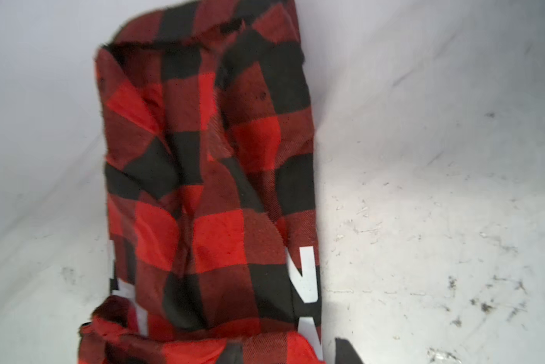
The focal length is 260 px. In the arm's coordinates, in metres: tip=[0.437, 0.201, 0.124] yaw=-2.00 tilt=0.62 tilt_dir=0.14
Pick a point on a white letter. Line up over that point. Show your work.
White letter: at (303, 279)
Going straight down, the gripper lands at: (331, 287)
Offset right in the image ≈ -0.017 m
Offset up in the image ≈ 0.008 m
Image right, in the arm's axes = (cos(yaw), sin(yaw)) = (cos(-2.00), sin(-2.00)) = (-0.416, -0.909)
Image up, in the arm's axes = (-sin(yaw), cos(yaw)) = (0.909, -0.416)
Move = offset right × image right + offset up × image up = -0.017 × (-0.416, -0.909) + 0.008 × (0.909, -0.416) = (0.014, 0.012) m
Target = tip + move = (0.437, 0.201) + (0.014, 0.012) = (0.451, 0.213) m
Length of the move = √(0.014² + 0.012²) = 0.018 m
Lined up before the move (within 0.02 m)? 0.018 < 0.02, so yes
